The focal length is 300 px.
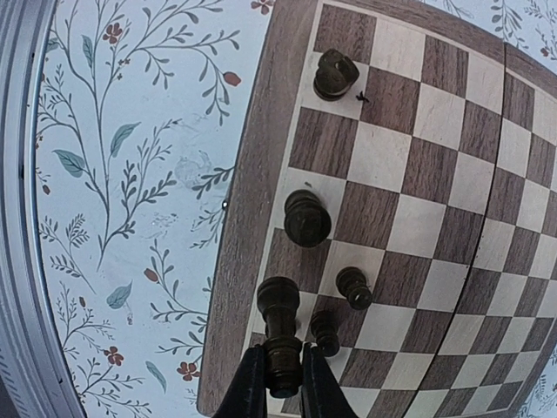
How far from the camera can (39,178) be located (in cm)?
16.9

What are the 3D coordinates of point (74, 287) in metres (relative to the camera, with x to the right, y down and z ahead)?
(-0.153, 0.060, 0.180)

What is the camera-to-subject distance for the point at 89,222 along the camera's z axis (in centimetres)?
17.3

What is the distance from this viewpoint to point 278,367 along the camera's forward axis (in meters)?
0.078

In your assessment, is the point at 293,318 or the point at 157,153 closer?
the point at 293,318

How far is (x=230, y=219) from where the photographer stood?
14.8 cm

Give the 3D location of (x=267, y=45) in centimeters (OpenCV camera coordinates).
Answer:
(-0.6, -8.2, 13.6)

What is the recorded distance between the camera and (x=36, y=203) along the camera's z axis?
17.2 centimetres

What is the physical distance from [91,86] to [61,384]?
26.4 cm

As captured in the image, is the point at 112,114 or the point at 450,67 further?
the point at 112,114

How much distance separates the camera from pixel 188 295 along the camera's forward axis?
17.8 centimetres

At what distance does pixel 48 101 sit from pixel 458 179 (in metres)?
0.275

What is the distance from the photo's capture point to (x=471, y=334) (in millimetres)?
155

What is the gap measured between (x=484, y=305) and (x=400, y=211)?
0.092 m

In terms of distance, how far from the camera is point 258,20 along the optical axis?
0.156 metres

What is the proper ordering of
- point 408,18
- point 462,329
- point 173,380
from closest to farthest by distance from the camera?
1. point 408,18
2. point 462,329
3. point 173,380

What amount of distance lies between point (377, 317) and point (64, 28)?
0.293 m

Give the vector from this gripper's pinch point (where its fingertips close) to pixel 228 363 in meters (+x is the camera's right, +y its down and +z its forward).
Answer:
(-0.032, 0.041, 0.065)

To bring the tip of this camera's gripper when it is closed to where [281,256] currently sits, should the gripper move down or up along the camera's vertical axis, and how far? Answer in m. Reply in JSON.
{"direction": "up", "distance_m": 0.027}

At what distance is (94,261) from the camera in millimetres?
177

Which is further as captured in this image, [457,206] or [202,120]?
[202,120]

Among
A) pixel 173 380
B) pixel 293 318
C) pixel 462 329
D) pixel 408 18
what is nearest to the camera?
pixel 293 318

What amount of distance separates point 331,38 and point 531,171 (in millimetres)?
149

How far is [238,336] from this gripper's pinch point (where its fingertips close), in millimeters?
70

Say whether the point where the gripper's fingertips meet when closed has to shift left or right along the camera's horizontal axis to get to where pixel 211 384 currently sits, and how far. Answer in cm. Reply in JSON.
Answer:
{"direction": "left", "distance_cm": 4.4}

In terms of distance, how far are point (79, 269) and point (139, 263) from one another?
2.13 inches

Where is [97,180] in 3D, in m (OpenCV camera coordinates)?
(-0.120, -0.017, 0.169)
